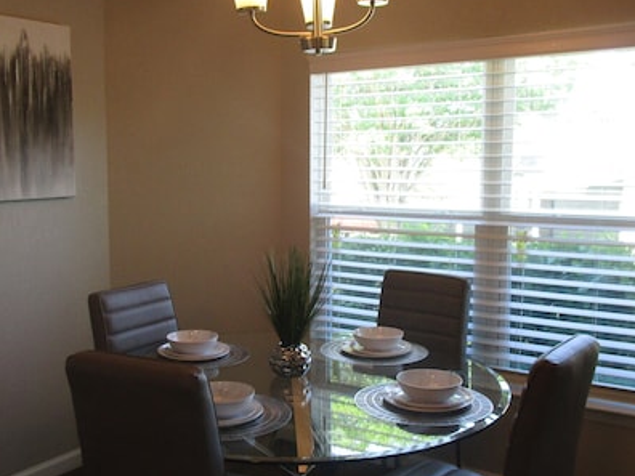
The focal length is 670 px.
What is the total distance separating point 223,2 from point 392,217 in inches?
55.6

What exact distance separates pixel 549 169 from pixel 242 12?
5.14 ft

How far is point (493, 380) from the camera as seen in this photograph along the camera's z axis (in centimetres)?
239

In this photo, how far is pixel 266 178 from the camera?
3571mm

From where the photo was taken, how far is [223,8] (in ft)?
11.3

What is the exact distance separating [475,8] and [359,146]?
0.83 m

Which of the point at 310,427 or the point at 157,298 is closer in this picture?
the point at 310,427

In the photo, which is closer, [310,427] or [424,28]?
[310,427]

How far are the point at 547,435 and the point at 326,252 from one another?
1896mm

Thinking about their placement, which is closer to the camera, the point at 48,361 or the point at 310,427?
the point at 310,427

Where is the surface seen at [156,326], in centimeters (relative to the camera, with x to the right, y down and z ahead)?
(-69, 38, 284)

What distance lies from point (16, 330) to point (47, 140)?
914mm

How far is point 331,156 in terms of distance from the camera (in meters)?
3.48

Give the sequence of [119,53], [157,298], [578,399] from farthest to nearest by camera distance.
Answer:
1. [119,53]
2. [157,298]
3. [578,399]

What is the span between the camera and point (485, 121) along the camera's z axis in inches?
121

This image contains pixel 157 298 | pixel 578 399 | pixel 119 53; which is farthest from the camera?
pixel 119 53

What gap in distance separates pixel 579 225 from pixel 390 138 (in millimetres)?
964

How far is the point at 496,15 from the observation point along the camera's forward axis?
2971 mm

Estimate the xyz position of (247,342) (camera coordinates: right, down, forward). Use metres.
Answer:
(-0.29, 0.43, 2.76)

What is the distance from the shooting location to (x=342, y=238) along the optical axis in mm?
3493

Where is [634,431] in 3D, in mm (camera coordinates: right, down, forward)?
(1297, 797, 2830)

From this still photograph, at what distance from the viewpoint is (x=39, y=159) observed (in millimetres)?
3086

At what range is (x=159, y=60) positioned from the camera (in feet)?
11.3
